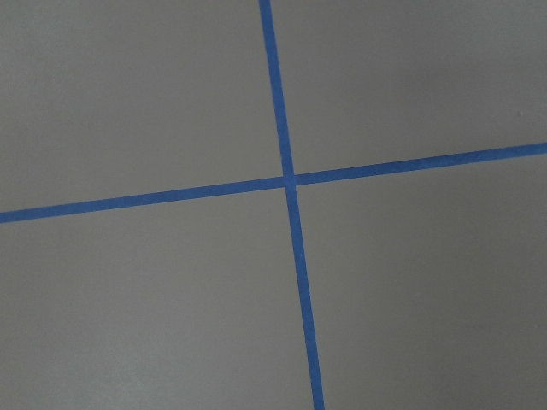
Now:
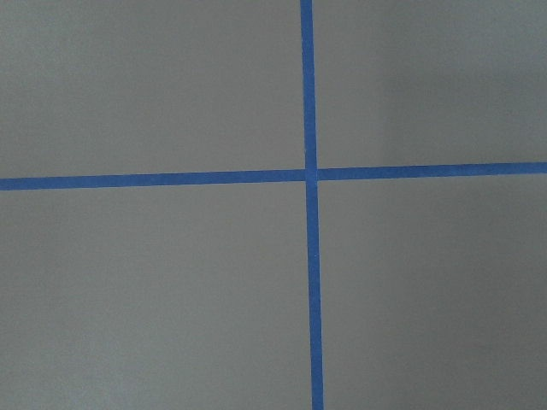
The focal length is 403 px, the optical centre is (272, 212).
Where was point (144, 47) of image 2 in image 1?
[122, 77]
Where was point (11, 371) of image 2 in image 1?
[41, 380]
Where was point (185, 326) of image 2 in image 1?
[188, 329]
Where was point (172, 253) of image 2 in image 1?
[169, 264]
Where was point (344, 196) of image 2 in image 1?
[322, 197]
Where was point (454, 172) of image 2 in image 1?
[425, 165]
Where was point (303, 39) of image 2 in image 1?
[269, 53]
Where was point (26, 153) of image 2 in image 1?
[29, 186]
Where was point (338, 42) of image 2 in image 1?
[302, 52]
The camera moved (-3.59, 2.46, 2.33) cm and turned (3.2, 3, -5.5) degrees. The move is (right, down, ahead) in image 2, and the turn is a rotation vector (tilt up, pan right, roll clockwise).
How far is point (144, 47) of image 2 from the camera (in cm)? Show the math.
Same point in image 1: (122, 77)
Lens distortion: small
Corrected for the turn = (122, 77) rotated by (-3.2, -3, 5.5) degrees = (113, 84)
Disparity in y = 84 - 47 = 37 px
Pixels from centre = 84 - 212 = -128 px
Depth = (focal length × move down - pixels from centre × move ahead) / disparity = (403 × 2.46 - (-128) × 2.33) / 37 = (991.38 - (-298.24)) / 37 = 1289.62 / 37 = 34.9 cm
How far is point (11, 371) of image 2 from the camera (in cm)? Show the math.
Same point in image 1: (41, 380)
Lens distortion: small
Corrected for the turn = (41, 380) rotated by (-3.2, -3, 5.5) degrees = (-11, 388)
Disparity in x = -11 - 11 = -22 px
Pixels from centre = -11 - 272 = -283 px
Depth = (focal length × move right - pixels from centre × move ahead) / disparity = (403 × (-3.59) - (-283) × 2.33) / (-22) = (-1446.77 - (-659.39)) / (-22) = -787.38 / (-22) = 35.8 cm
